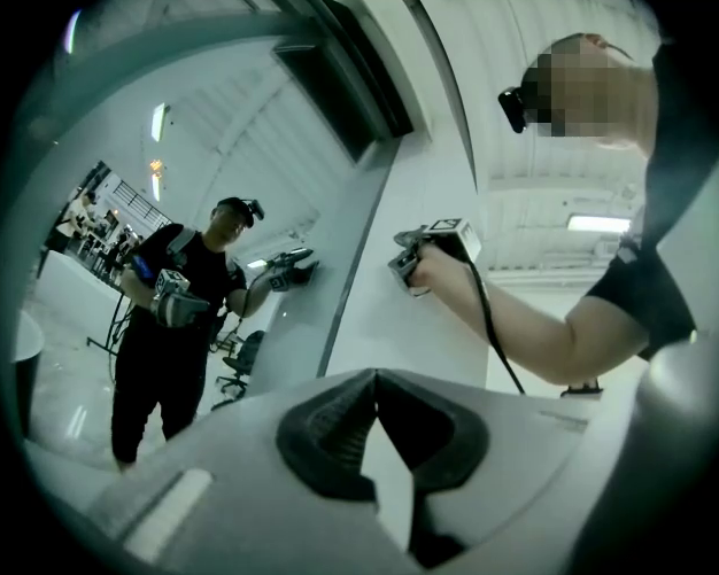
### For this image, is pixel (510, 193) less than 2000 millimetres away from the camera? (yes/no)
yes

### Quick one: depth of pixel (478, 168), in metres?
Roughly 1.031 metres from the viewpoint.

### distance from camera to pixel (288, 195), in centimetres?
It's 216.6 centimetres away.

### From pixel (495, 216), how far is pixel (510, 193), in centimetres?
That's roughly 45.2 centimetres.

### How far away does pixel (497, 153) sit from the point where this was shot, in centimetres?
97.2 centimetres from the camera.

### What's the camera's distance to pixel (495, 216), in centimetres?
The camera is 151.9 centimetres from pixel (495, 216).

